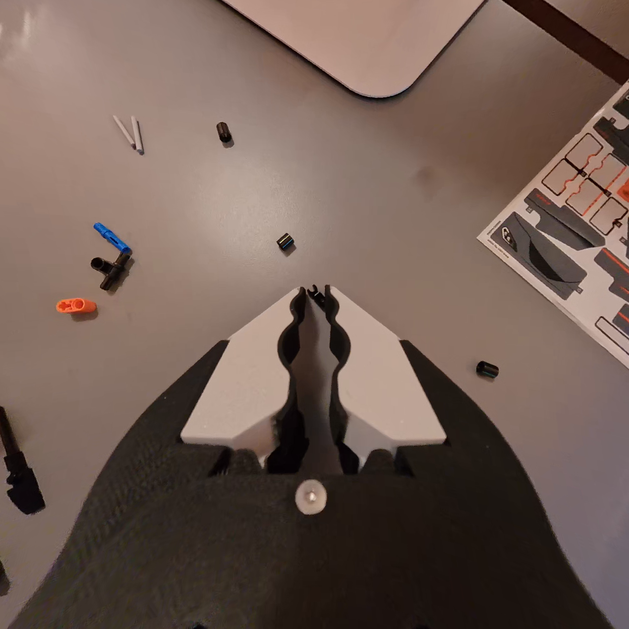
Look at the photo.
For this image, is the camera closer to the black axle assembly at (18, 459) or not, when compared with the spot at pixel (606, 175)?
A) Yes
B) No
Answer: A
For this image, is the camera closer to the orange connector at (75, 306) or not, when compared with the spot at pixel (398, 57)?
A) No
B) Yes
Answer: B
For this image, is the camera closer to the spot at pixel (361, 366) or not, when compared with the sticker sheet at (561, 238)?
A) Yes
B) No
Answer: A
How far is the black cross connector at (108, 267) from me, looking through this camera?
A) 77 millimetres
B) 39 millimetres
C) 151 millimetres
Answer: C
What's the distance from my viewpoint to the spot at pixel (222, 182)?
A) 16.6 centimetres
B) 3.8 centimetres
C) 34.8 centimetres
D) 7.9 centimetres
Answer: A
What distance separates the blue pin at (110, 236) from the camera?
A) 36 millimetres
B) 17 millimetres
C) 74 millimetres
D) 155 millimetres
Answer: D
